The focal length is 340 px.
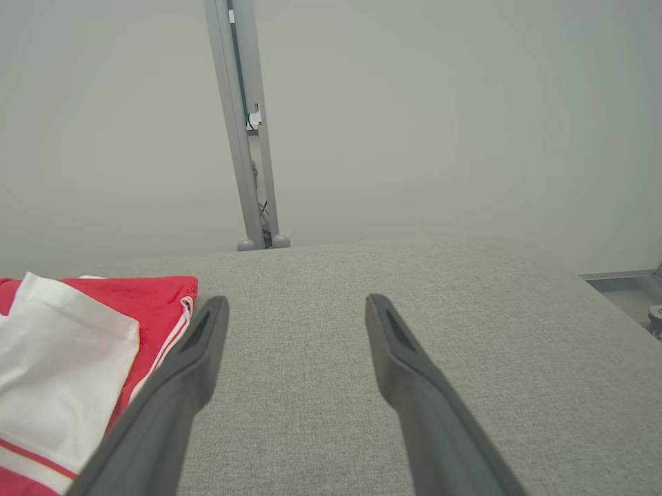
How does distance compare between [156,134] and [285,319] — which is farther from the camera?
[156,134]

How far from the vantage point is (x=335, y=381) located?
0.243 meters

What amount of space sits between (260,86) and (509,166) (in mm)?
501

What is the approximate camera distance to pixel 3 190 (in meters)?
0.597

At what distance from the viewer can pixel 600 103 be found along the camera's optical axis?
68.1 centimetres

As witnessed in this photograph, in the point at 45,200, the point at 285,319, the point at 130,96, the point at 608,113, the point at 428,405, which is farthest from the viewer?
the point at 608,113

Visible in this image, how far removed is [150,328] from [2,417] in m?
0.111

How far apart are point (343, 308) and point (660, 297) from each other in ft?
3.176

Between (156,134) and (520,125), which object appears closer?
(156,134)

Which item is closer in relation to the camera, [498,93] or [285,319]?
[285,319]

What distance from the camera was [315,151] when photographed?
662 mm

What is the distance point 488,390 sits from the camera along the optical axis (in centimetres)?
24.4

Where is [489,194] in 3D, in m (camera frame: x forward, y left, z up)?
(0.746, -0.322, 0.108)

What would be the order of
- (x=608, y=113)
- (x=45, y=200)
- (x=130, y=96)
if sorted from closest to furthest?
(x=130, y=96) → (x=45, y=200) → (x=608, y=113)

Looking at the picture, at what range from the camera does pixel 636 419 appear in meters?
0.228

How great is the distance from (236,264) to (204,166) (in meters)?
0.319

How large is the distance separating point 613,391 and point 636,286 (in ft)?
2.808

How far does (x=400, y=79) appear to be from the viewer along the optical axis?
620 millimetres

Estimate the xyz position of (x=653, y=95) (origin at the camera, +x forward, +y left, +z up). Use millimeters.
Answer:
(683, -590, 280)

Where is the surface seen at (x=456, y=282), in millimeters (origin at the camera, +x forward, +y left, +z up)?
(366, -128, -36)

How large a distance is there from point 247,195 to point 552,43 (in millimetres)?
590

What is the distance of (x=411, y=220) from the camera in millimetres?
755

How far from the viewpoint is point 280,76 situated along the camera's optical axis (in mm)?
593
